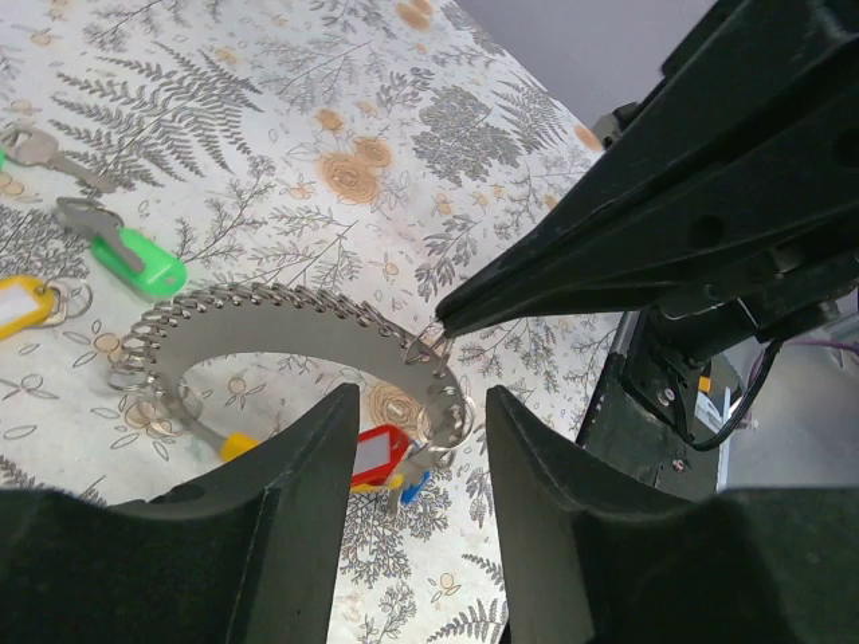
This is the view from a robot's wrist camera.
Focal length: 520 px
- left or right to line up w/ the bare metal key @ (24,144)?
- Left.
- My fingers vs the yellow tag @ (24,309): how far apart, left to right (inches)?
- 6.5 in to the left.
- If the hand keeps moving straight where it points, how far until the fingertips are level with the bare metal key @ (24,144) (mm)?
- 148 mm.
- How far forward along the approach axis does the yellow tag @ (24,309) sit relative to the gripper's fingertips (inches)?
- 2.4 in.
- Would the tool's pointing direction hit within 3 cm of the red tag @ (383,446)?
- Nope.
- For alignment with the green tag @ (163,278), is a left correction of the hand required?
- Yep.
